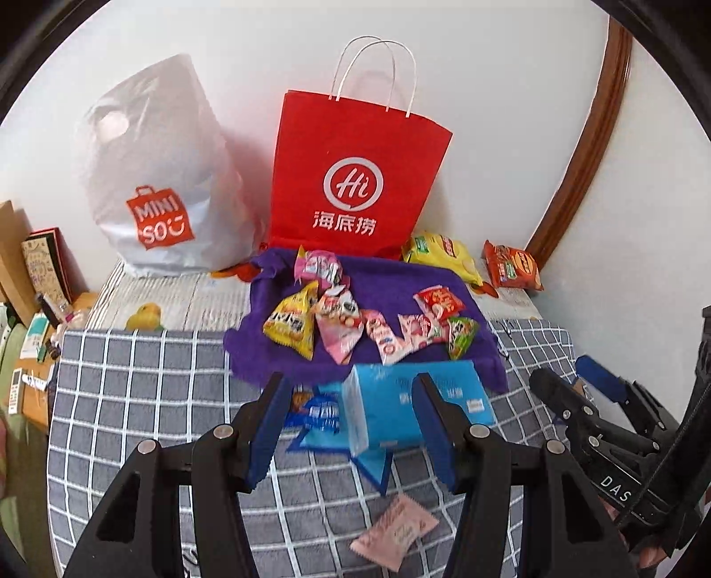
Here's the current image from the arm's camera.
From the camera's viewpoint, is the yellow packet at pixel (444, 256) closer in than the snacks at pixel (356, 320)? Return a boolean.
false
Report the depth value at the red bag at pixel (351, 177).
Somewhere near 0.347 m.
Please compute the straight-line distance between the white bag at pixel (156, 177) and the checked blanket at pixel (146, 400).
About 0.257 m apart.
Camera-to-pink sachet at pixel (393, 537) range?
I'd estimate 0.185 m.
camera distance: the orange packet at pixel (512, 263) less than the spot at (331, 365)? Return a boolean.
false
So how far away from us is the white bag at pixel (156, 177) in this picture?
About 0.233 m.
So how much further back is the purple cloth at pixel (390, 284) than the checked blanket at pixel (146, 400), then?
0.226 m.
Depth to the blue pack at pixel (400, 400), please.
Approximately 0.252 m.
